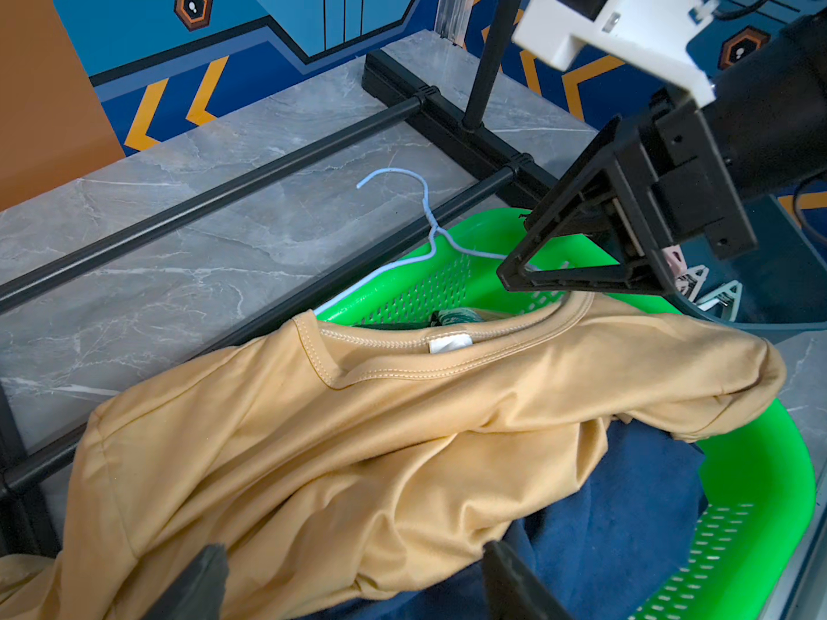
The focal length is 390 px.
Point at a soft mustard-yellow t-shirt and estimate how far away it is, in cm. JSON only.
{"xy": [332, 449], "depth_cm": 18.7}
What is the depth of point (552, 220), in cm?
19.8
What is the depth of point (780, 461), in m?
0.236
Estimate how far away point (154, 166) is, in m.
0.467
